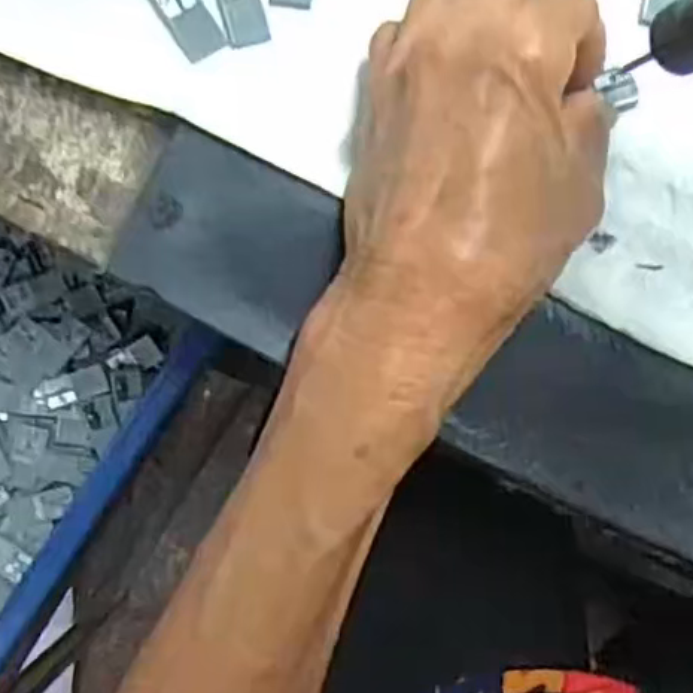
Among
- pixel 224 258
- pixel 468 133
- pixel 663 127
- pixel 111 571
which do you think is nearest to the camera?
pixel 468 133

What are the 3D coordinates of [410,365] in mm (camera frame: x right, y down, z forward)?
(16, 5, 205)

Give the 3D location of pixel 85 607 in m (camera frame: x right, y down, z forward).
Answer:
(-0.109, 0.109, 0.359)

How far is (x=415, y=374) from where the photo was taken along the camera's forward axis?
205 mm

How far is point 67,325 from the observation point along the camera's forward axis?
1.299 ft

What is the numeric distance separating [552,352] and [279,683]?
0.393ft

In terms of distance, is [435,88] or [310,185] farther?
[310,185]

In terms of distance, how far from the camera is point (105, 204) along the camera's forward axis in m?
0.258

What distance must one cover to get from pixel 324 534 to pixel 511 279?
78 millimetres

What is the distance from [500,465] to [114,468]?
7.17 inches

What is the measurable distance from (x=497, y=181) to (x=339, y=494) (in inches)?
3.34

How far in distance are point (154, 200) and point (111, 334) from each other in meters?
0.165

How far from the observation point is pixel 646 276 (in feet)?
0.863

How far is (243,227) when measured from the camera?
0.243 metres

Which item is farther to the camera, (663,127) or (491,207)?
(663,127)

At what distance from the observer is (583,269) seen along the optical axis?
257 mm

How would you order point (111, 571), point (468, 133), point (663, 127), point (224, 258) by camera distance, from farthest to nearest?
point (111, 571) > point (663, 127) > point (224, 258) > point (468, 133)

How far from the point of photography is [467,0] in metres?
0.223

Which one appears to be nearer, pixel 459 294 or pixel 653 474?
pixel 459 294

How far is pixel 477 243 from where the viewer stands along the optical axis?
0.202 meters

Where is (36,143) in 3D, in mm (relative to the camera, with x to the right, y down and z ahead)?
(-94, -61, 259)

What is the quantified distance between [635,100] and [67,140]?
0.179 m

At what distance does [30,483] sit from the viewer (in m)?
0.386
